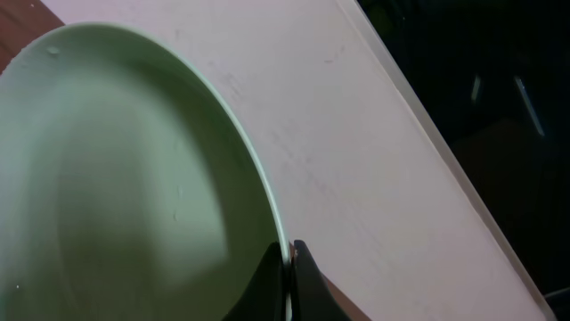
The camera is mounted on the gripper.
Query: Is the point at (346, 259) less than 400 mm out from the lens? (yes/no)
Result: No.
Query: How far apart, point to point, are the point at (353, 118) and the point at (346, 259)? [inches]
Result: 12.7
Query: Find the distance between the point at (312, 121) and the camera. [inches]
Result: 19.6
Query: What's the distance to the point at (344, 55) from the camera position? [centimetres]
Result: 45.1
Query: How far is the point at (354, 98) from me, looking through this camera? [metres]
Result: 0.478
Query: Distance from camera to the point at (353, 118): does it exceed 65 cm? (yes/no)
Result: No.
